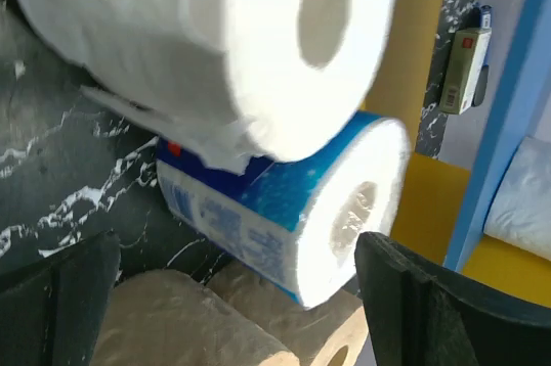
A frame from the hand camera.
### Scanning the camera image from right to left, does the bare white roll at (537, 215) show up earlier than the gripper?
yes

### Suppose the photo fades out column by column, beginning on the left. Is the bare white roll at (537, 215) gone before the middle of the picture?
no

